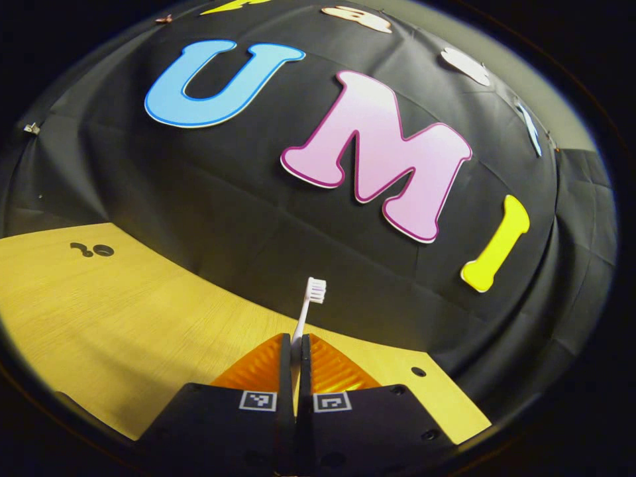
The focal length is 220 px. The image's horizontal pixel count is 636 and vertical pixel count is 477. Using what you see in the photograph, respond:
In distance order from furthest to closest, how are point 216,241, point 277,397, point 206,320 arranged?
point 216,241 → point 206,320 → point 277,397

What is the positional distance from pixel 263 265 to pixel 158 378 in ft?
1.022

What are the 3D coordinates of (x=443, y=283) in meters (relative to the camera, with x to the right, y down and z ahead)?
(0.311, 0.122, 0.446)

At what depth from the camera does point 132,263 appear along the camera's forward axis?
1.048ft

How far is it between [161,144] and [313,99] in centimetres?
32.6

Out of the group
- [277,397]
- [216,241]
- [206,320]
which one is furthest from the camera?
[216,241]

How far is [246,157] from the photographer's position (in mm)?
345

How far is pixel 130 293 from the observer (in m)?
0.244

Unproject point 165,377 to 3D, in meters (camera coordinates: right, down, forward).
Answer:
(-0.179, 0.192, 0.151)

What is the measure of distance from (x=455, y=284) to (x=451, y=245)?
0.127m

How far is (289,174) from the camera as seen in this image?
1.184ft

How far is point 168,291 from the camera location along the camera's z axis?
0.319 metres

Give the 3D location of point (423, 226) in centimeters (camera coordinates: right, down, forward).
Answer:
(21.7, -3.0, 40.0)

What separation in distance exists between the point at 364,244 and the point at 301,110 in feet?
1.031

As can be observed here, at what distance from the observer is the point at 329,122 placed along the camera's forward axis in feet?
1.093

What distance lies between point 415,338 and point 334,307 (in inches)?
11.57

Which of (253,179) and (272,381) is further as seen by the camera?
(253,179)

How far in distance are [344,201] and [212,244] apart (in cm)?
28.1

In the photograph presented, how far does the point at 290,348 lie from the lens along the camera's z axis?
0.110 m

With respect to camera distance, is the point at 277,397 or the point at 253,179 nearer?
the point at 277,397

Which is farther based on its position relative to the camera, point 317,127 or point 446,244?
point 446,244

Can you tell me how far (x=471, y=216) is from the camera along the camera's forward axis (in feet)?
1.305

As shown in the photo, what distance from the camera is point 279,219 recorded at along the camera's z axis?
15.21 inches
